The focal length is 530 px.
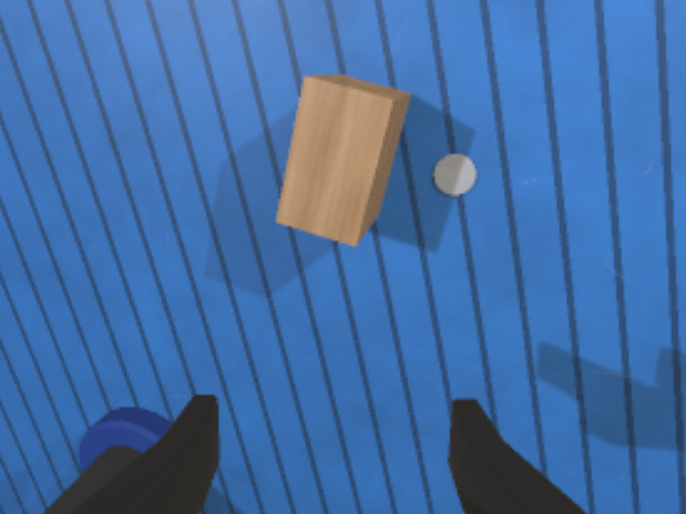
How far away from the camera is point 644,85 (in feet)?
0.815

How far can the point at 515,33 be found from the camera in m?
0.255

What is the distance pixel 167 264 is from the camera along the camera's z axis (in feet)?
1.151

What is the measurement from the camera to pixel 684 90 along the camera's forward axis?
245mm

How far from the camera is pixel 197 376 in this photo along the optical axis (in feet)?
1.234

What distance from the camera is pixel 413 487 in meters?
0.362

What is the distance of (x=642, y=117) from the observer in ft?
0.831

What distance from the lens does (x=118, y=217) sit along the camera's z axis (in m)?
0.348

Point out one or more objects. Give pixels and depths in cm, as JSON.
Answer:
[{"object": "block", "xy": [341, 155], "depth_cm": 23.5}, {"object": "coin", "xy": [456, 175], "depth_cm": 28.3}]
